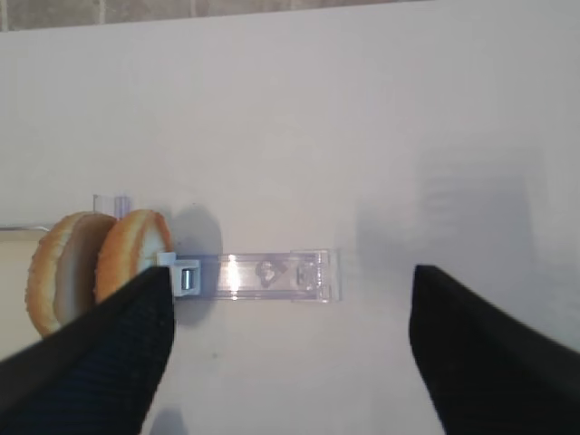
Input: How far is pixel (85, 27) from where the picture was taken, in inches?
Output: about 14.8 inches
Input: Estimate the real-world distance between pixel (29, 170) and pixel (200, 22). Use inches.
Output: about 7.4 inches
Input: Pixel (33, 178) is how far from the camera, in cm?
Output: about 36.8 centimetres
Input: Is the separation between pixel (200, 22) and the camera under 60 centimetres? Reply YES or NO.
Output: YES
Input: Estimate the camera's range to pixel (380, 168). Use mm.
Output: about 329 millimetres
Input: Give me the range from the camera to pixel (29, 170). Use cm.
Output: about 36.9 centimetres
